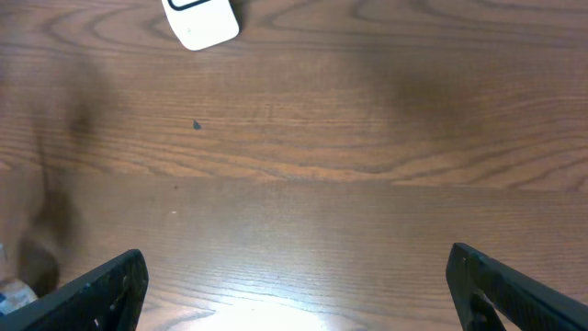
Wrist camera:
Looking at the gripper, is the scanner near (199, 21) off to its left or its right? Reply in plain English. The scanner near (199, 21) is positioned to the gripper's left.
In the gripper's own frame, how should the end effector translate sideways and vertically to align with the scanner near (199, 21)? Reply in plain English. Aligning the claw with the scanner near (199, 21) in the tool frame takes 13.0cm left and 8.0cm up.
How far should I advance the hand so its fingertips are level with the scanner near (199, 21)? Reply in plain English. Projected onto the approach axis, the distance from the fingertips to the scanner near (199, 21) comes to 38.5cm.
